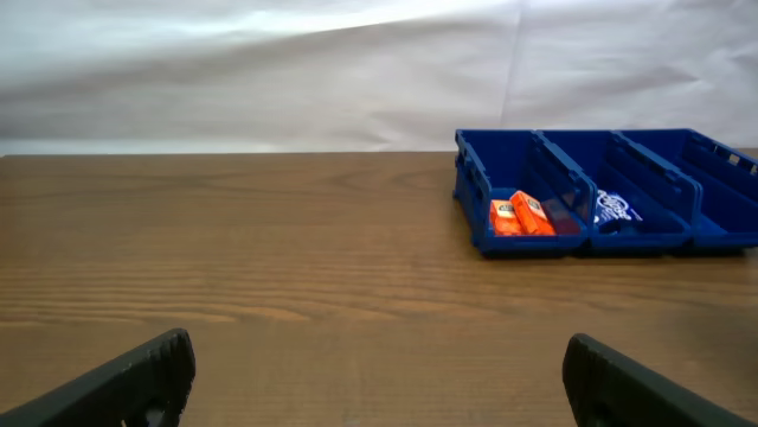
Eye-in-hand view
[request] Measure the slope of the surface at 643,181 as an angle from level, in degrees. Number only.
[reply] 87
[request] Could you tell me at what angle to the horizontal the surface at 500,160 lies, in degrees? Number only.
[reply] 90
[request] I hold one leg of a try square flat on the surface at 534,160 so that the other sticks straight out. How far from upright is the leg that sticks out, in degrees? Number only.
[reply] 89
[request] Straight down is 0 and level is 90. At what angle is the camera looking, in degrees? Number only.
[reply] 58
